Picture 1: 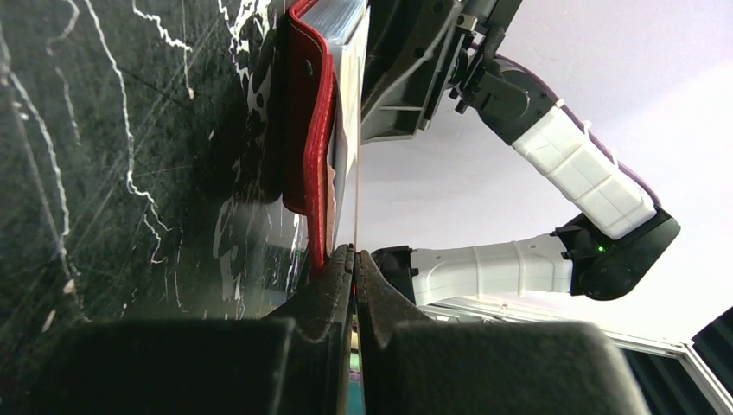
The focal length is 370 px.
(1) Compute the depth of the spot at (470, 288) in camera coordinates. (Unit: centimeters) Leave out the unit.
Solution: 49
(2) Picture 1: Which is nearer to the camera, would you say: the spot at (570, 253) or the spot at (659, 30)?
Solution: spot at (570, 253)
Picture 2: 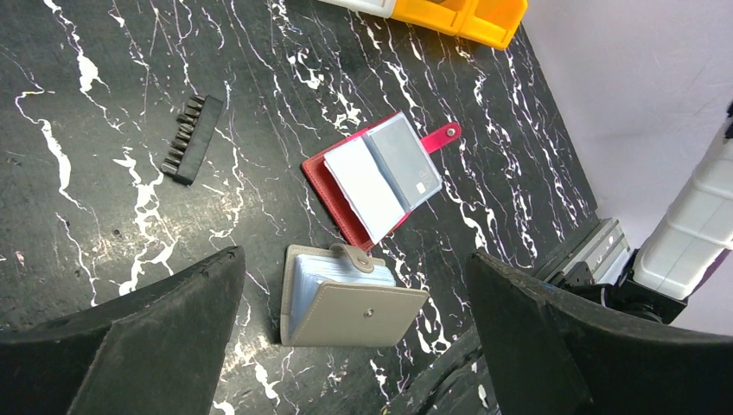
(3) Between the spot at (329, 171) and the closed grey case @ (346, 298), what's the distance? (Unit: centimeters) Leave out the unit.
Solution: 13
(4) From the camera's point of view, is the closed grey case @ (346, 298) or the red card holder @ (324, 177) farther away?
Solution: red card holder
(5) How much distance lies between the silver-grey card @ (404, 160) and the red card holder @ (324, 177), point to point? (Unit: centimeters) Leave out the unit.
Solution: 9
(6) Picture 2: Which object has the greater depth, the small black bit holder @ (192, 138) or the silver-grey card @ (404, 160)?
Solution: silver-grey card
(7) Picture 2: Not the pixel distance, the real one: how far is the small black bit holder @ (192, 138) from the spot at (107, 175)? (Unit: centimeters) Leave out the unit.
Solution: 6
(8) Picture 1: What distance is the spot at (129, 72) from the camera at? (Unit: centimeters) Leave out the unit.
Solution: 6
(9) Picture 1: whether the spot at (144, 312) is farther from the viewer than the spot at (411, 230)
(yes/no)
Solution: No.
